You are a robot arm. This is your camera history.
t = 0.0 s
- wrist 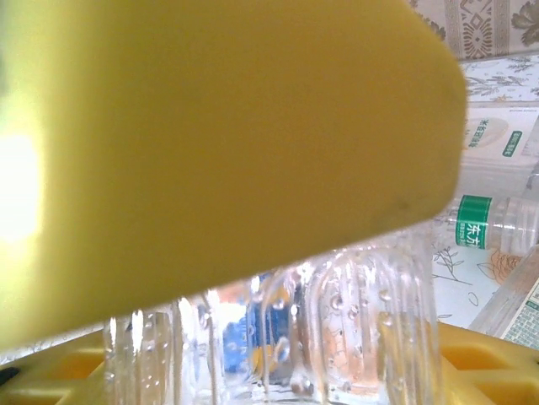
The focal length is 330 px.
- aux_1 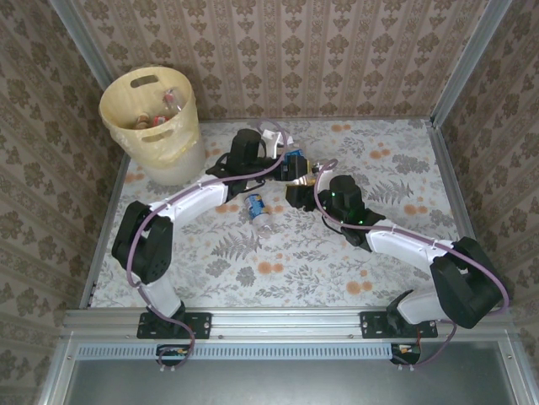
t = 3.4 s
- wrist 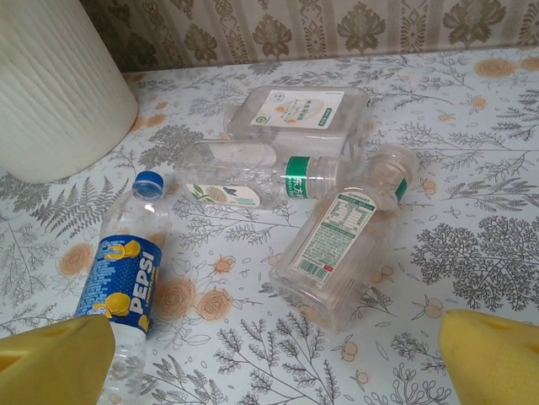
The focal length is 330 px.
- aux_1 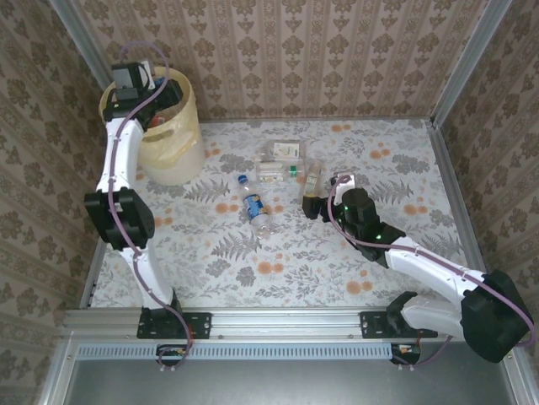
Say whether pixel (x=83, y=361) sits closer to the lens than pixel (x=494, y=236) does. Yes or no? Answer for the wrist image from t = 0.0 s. Yes.
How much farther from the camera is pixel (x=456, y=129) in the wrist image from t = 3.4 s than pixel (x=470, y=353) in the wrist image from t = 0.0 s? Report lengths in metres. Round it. 0.27
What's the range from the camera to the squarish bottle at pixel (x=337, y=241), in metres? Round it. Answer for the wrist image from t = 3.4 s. 0.23
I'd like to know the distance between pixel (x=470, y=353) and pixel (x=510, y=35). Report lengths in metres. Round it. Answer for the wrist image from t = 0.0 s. 0.47
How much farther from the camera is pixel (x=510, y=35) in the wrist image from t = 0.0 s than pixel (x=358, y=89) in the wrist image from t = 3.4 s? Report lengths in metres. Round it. 0.06
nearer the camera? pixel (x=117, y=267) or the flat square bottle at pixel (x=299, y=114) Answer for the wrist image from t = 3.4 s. pixel (x=117, y=267)
